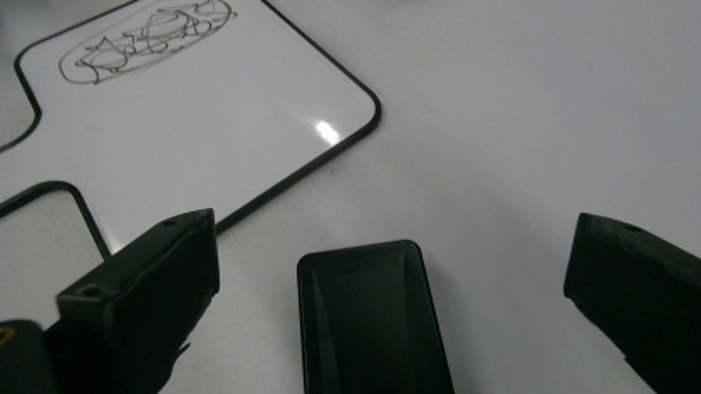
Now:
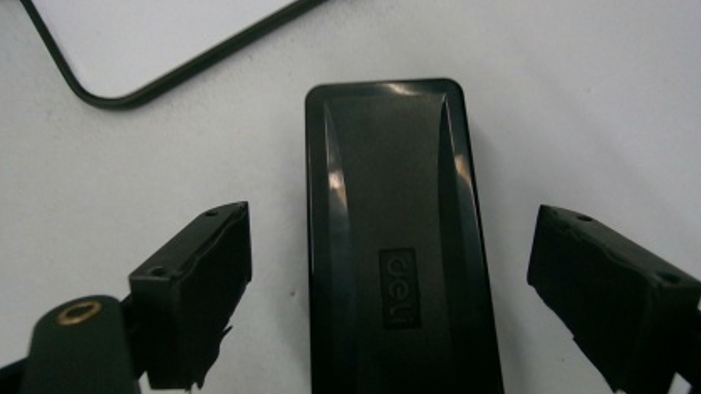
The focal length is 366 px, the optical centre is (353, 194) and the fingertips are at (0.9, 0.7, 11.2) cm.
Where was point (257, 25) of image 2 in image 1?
[256, 200]
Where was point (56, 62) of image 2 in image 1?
[95, 241]
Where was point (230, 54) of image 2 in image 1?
[235, 223]
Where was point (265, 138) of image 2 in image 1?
[266, 292]
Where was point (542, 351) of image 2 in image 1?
out of view
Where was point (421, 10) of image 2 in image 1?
[386, 175]
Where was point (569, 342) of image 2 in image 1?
out of view
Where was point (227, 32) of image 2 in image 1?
[232, 208]
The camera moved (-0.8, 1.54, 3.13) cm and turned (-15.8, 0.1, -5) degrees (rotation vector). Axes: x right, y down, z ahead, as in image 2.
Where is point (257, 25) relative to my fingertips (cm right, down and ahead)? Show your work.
Match in image 1: (256, 200)
Lens distortion: small
Without the rotation = (256, 200) rotated by (15.8, -0.1, 5) degrees = (256, 88)
Parallax in y = 88 - 25 = 63 px
Pixels from centre = 88 - 194 = -106 px
Depth = (focal length * move down - pixels from centre * move ahead) / parallax = (366 * 1.54 - (-106) * 3.13) / 63 = (563.64 - (-331.78)) / 63 = 895.42 / 63 = 14.2 cm
Right of the camera = (x - centre x) * depth / focal length = (257 - 353) * 14.2 / 366 = -3.7 cm
Down from the camera = (y - centre y) * depth / focal length = (25 - 194) * 14.2 / 366 = -6.6 cm
Offset = (right, down, depth) - fingertips = (-3.7, -6.6, 14.2) - (0.9, 0.7, 11.2) = (-4.6, -7.3, 3.0) cm
Would the fingertips close on that exact spot? no
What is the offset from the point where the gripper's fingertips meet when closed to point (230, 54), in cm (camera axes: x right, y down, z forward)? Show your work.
Match in image 1: (235, 223)
Lens distortion: small
Without the rotation = (235, 223) rotated by (15.8, -0.1, 5) degrees = (234, 110)
Parallax in y = 110 - 54 = 56 px
Pixels from centre = 110 - 194 = -84 px
Depth = (focal length * move down - pixels from centre * move ahead) / parallax = (366 * 1.54 - (-84) * 3.13) / 56 = (563.64 - (-262.92)) / 56 = 826.56 / 56 = 14.8 cm
Right of the camera = (x - centre x) * depth / focal length = (230 - 353) * 14.8 / 366 = -5.0 cm
Down from the camera = (y - centre y) * depth / focal length = (54 - 194) * 14.8 / 366 = -5.7 cm
Offset = (right, down, depth) - fingertips = (-5.0, -5.7, 14.8) - (0.9, 0.7, 11.2) = (-5.9, -6.4, 3.6) cm
Would the fingertips close on that exact spot? no
